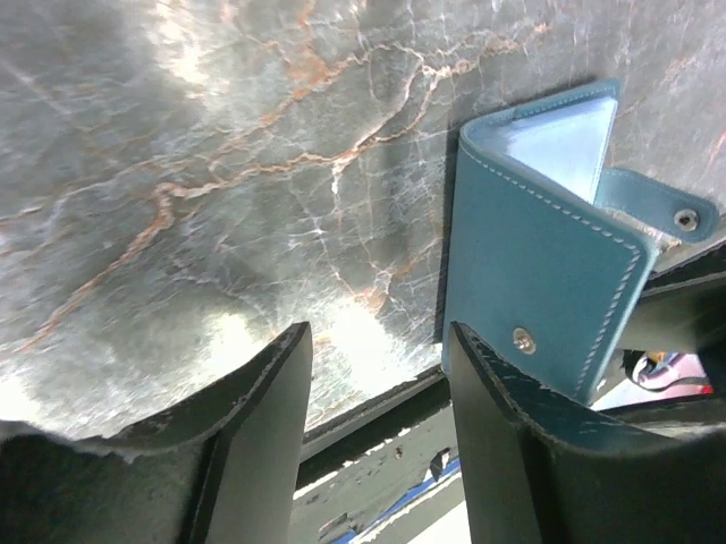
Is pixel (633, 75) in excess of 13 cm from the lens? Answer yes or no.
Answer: yes
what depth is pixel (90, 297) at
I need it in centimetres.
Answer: It's 12.0 cm away.
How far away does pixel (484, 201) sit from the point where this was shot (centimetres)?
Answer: It's roughly 15.6 cm from the lens.
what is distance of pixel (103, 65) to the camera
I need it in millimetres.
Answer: Maybe 98 mm.
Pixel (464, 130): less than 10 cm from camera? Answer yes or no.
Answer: no
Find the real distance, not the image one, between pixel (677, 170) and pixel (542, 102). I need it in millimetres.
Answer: Best guess: 162 mm.
